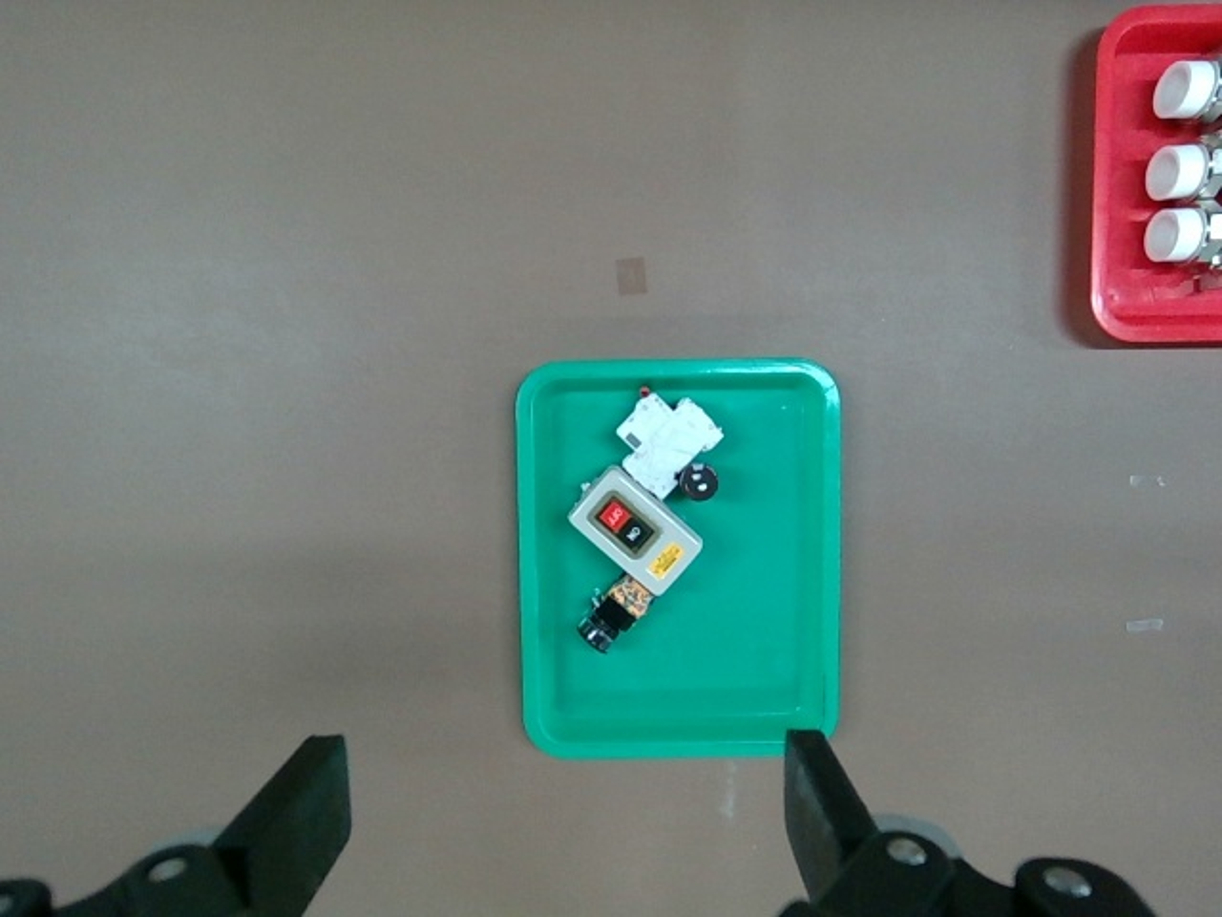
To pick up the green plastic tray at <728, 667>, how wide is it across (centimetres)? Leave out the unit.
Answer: 26.2
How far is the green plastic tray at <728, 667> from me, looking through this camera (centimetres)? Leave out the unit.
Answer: 63.9
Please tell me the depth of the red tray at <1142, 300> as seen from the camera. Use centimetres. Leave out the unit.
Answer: 61.5
